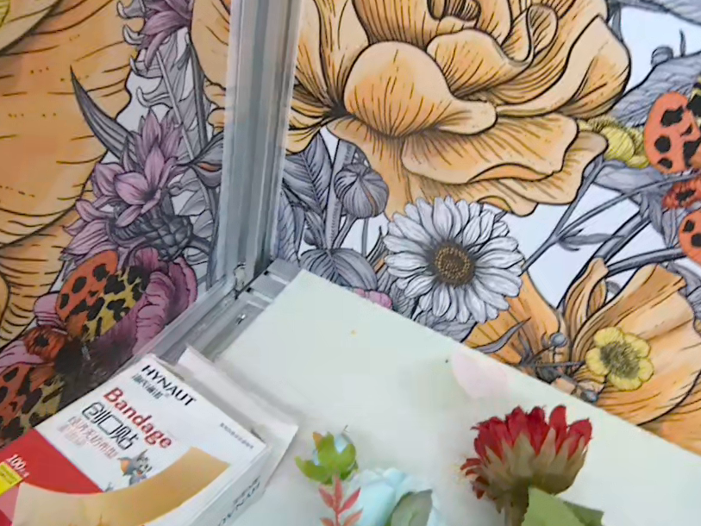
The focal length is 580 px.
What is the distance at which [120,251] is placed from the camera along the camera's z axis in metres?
0.41

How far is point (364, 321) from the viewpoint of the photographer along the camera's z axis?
0.51m

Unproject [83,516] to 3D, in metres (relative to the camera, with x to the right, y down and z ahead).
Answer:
(-0.126, 0.116, 0.298)

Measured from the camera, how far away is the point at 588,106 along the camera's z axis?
1.282 feet

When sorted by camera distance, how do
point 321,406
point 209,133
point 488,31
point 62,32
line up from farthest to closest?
1. point 209,133
2. point 321,406
3. point 488,31
4. point 62,32

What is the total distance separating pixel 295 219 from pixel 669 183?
319 mm

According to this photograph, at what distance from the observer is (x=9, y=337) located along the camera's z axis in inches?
13.88

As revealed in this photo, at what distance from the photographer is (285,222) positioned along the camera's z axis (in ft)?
1.82

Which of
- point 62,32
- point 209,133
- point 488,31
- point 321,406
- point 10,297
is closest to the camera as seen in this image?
point 62,32

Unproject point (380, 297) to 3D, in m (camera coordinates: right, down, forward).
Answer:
(0.032, 0.032, 0.550)

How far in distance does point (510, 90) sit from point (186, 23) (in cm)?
21.7

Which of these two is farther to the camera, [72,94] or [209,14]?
[209,14]

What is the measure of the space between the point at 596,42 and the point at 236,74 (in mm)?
256

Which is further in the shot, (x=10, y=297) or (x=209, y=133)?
(x=209, y=133)

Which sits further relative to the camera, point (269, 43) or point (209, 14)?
point (269, 43)

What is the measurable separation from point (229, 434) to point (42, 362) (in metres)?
0.13

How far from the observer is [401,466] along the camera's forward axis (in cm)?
39.9

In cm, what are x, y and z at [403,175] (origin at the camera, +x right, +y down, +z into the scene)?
(4.7, -6.6, 48.0)

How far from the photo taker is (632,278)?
1.415ft

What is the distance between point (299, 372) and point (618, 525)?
10.23 inches

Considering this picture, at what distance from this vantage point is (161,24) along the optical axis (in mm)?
371

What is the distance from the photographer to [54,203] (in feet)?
1.14

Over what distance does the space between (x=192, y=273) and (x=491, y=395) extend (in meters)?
0.27
